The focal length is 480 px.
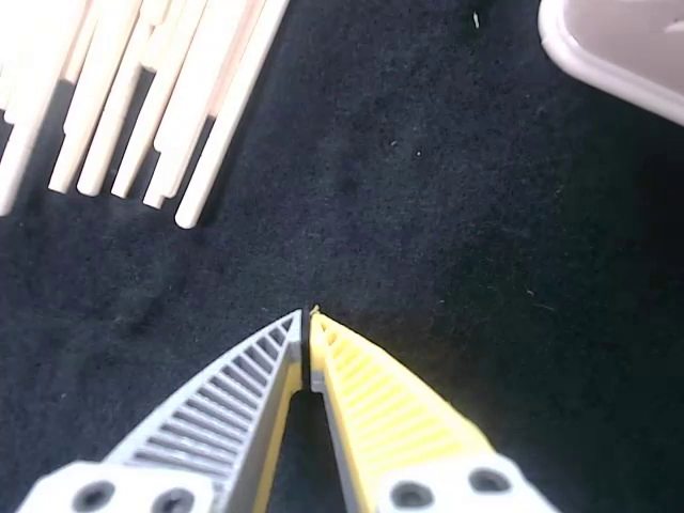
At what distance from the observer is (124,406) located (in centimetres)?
15.2

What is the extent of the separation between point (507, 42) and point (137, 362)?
15.2 centimetres

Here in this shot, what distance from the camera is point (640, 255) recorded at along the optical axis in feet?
0.461

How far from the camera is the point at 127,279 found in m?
0.164

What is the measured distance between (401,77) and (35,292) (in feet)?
0.460

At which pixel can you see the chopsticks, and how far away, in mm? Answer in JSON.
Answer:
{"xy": [161, 96], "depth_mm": 161}

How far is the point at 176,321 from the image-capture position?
159mm

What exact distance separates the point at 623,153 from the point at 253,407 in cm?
12.5

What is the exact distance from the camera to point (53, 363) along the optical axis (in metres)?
0.162

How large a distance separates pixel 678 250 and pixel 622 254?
0.015 meters

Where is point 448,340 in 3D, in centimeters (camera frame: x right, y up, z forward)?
(3.4, -2.6, 14.2)

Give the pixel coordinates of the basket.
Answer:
(625, 48)

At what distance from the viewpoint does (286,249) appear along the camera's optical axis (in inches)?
6.17

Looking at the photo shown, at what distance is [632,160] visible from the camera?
5.55 inches

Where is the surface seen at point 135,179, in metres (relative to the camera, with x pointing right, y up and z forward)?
(-0.066, 0.024, 0.165)

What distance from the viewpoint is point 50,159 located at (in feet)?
0.553
